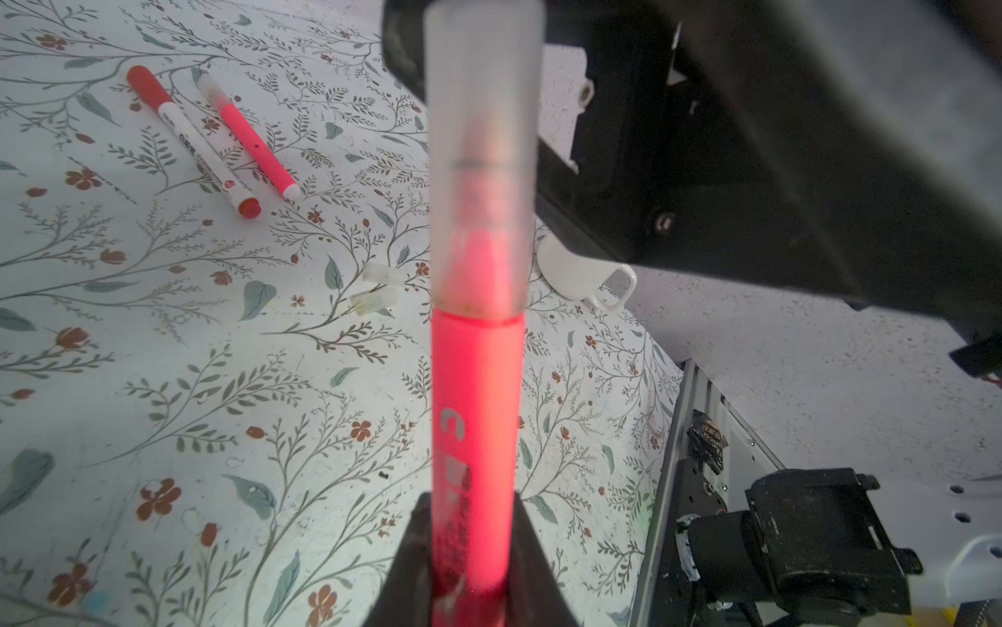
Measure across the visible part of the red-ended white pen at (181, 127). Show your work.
Real size ≈ 14.9 cm
Opposite edges: (131, 68), (256, 215)
Apparent size = sqrt((256 - 131)^2 + (215 - 68)^2) = 193 px
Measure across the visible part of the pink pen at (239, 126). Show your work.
Real size ≈ 14.0 cm
Opposite edges: (199, 75), (297, 200)
Apparent size = sqrt((297 - 199)^2 + (200 - 75)^2) = 159 px
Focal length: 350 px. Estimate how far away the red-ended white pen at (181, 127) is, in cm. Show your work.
Depth = focal length * real size / apparent size = 350 * 14.9 / 193 = 27.0 cm
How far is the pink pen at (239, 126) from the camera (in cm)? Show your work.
Depth = focal length * real size / apparent size = 350 * 14.0 / 159 = 30.8 cm
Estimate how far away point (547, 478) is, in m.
0.306
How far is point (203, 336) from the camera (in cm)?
22.0
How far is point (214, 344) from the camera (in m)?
0.222
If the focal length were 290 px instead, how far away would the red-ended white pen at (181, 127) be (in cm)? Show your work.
Depth = focal length * real size / apparent size = 290 * 14.9 / 193 = 22.4 cm
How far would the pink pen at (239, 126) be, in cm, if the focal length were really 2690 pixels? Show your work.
Depth = focal length * real size / apparent size = 2690 * 14.0 / 159 = 236.9 cm
